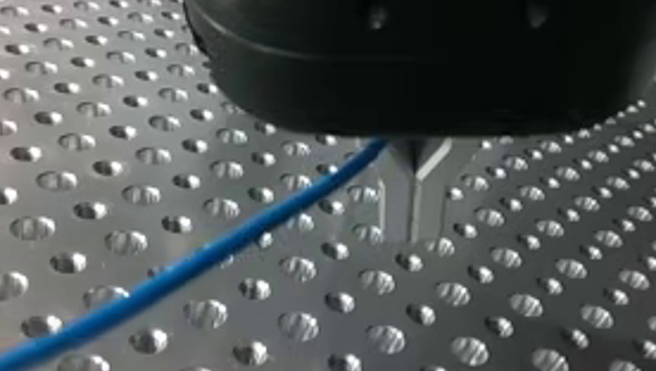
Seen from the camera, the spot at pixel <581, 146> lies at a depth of 11.1 inches.
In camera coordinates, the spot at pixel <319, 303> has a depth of 6.5 inches.
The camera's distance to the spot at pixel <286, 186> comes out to 8.2 inches.
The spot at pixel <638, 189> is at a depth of 10.3 inches.
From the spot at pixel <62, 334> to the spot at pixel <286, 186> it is 3.2 inches.
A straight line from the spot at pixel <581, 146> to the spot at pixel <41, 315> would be 8.4 inches long.
